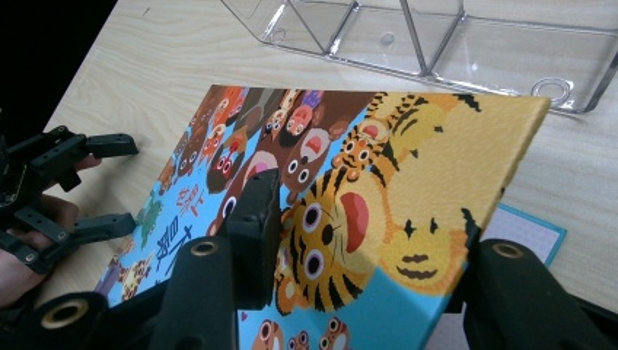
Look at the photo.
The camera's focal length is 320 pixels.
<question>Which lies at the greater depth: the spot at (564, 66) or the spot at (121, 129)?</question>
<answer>the spot at (121, 129)</answer>
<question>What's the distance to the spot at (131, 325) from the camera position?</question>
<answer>0.062 metres</answer>
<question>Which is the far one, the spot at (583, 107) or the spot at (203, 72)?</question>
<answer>the spot at (203, 72)</answer>
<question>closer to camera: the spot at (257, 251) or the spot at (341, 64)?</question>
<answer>the spot at (257, 251)</answer>
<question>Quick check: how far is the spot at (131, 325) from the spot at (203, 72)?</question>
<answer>0.290 metres</answer>
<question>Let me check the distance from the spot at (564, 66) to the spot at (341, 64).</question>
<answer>0.129 metres</answer>
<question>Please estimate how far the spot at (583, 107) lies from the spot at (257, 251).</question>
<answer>0.168 metres</answer>
